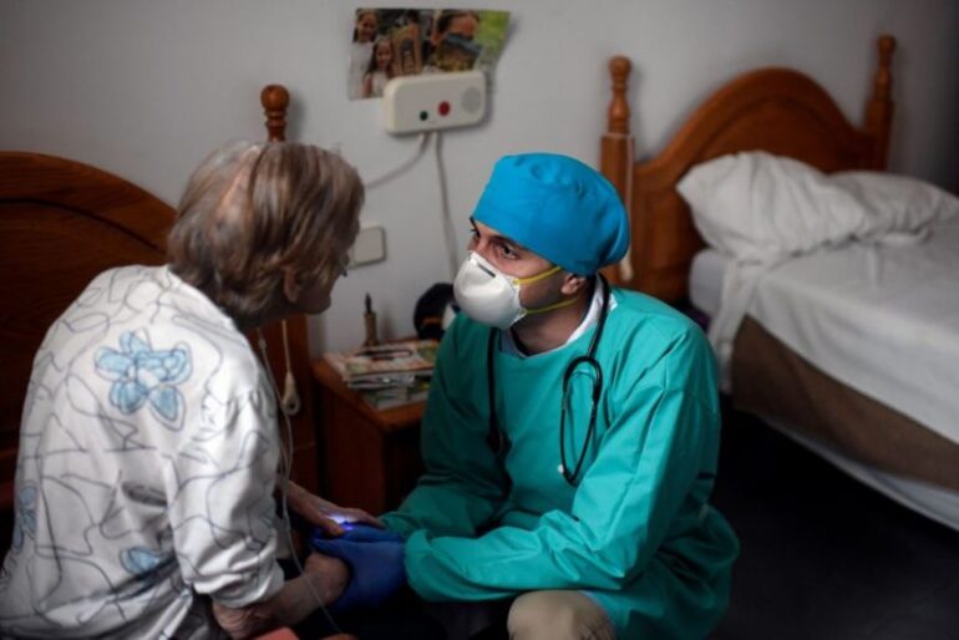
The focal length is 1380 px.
Euclidean the electrical cable on wall at pixel (446, 208)–point (329, 45) (centimeters) = 48
camera depth of the stethoscope (centimeters) = 236
the clear oxygen tubing at pixel (287, 480) to the white pillow at pixel (769, 207) dist (centimeters) = 175
camera depth of point (71, 268) (centimeters) = 254
sensor-to-photograph of children on wall at pixel (421, 44) distance (centimeters) = 286
